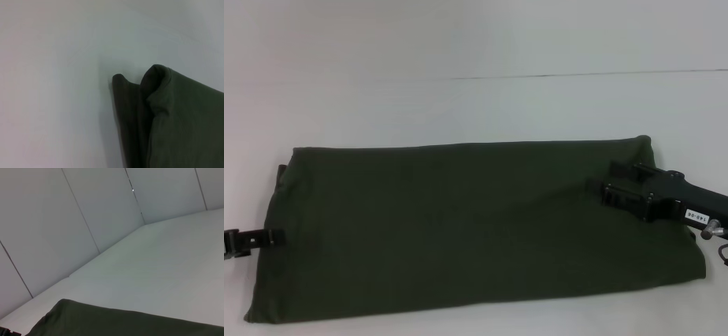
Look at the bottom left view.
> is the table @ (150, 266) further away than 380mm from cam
yes
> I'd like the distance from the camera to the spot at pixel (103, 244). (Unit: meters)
The camera sees the spot at pixel (103, 244) at a depth of 1.112m.
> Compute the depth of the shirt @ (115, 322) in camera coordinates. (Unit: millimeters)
Along the camera's viewing axis, the shirt @ (115, 322) is 443mm out.
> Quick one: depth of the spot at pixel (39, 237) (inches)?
From the lens, the spot at pixel (39, 237) is about 35.3in away.
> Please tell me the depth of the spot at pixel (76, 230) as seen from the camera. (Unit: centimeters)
The camera is separated from the spot at pixel (76, 230) by 101.3cm.
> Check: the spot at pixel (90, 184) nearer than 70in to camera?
yes
